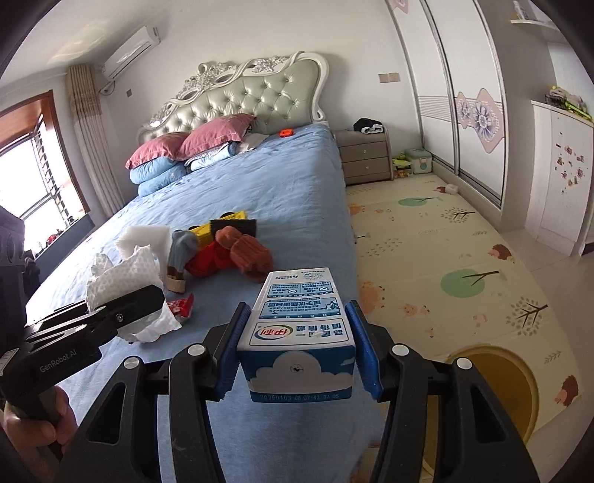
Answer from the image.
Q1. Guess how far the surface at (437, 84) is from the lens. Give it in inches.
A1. 42.1

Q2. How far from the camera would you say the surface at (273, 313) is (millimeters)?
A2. 112

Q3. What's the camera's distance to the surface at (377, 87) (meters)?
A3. 1.546

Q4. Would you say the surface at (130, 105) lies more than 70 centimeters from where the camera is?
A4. yes

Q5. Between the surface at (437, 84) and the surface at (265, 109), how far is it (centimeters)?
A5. 142.6

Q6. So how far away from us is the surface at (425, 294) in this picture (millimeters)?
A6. 767

